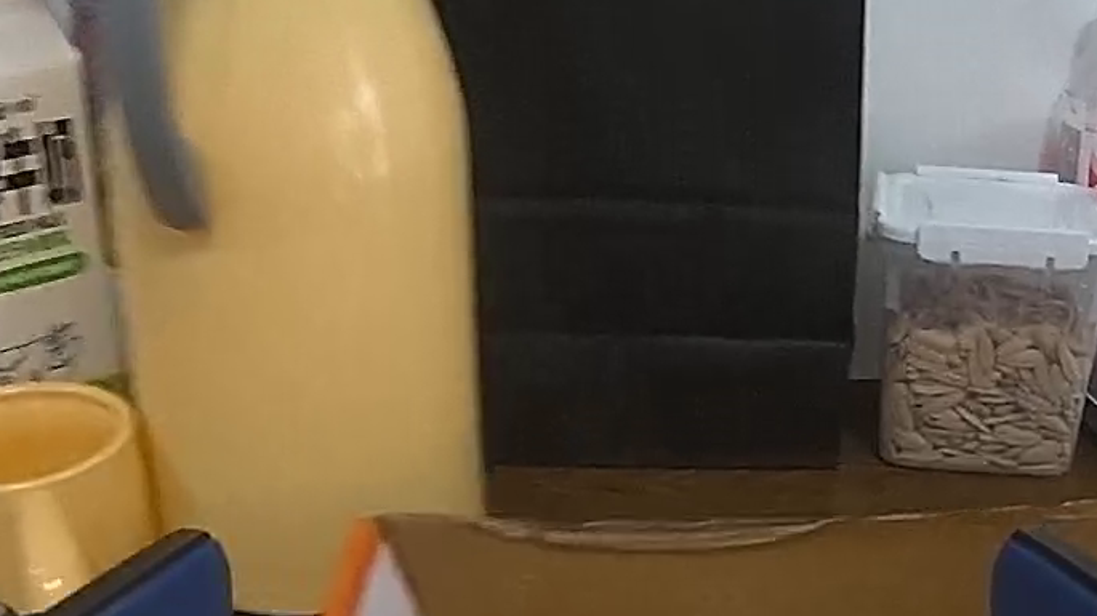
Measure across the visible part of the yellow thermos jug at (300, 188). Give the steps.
Actual size ≈ 13.9 cm
Edges: (103, 198), (469, 180)
Size in the image = √((469 − 103)² + (198 − 180)²) = 366 px
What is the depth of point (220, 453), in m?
0.42
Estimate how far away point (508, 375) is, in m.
0.57
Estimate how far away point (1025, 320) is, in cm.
53.0
